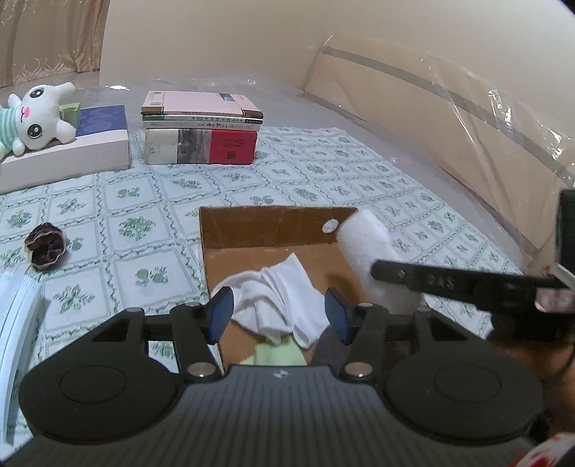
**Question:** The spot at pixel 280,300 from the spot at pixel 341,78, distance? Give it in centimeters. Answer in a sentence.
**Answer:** It's about 146.7 centimetres.

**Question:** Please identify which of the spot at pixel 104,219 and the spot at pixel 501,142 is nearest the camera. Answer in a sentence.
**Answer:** The spot at pixel 104,219 sits closer.

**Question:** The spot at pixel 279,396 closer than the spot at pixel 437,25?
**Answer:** yes

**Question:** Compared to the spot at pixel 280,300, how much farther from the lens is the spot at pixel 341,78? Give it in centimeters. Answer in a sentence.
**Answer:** The spot at pixel 341,78 sits 108.8 centimetres further back.

